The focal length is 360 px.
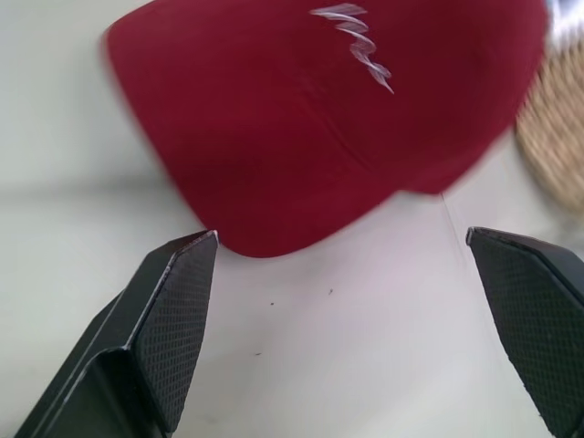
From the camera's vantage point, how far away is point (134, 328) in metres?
0.06

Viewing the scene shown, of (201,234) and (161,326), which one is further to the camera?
(201,234)

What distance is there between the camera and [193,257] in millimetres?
80

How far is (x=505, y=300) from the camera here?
8.2 cm

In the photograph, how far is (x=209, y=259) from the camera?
0.09 m

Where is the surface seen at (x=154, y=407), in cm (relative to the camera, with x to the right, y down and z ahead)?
(-2.3, 3.3, 6.3)

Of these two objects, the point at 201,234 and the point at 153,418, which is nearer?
the point at 153,418

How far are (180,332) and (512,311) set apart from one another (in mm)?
72

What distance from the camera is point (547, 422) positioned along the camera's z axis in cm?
6.8

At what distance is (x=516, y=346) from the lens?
78mm

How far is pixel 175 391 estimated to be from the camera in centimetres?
7.0

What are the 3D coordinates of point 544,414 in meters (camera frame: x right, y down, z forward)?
(0.050, 0.038, 0.069)

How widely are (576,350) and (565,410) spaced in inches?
0.54

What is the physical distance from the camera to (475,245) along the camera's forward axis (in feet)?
0.32

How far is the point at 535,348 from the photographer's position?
0.235ft

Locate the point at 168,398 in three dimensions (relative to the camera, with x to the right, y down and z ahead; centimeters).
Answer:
(-2.2, 3.3, 6.6)

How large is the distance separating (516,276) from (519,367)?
0.02m

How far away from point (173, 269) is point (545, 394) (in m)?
0.08
